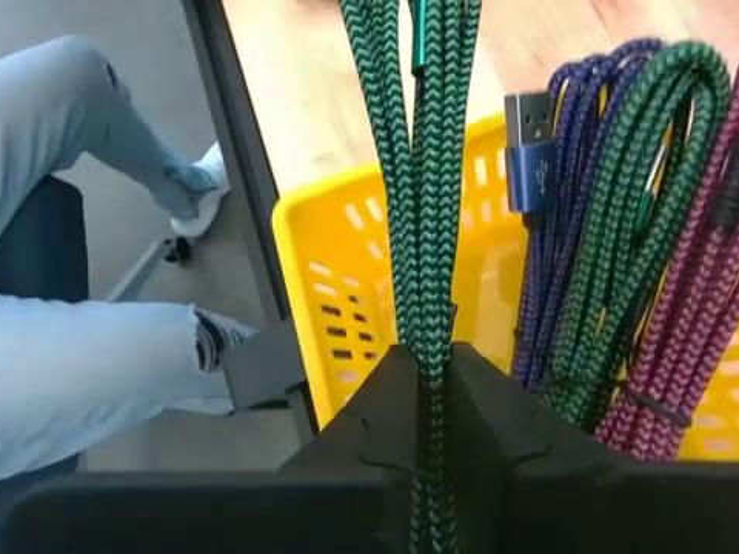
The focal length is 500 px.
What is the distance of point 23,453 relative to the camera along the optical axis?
0.518 m

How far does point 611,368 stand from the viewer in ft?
0.380

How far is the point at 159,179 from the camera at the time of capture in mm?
961

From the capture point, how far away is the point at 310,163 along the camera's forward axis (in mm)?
220

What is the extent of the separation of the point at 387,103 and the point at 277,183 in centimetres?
13.2

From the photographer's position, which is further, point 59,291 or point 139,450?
point 139,450

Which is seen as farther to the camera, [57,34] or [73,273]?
[57,34]

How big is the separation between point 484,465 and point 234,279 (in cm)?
107.2

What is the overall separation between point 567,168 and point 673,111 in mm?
25

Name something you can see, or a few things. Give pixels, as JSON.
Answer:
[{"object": "green braided cable", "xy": [422, 171]}]

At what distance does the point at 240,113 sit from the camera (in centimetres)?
23.7

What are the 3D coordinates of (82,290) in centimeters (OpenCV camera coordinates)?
(-40.8, 1.9, 71.4)

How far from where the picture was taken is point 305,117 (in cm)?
22.6

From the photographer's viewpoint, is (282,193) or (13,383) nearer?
(282,193)

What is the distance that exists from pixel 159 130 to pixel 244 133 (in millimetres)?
1213

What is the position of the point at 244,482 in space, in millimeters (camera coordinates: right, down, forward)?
(-9, 14, 35)

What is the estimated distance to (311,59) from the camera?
0.763 ft

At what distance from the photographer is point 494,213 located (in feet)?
0.557
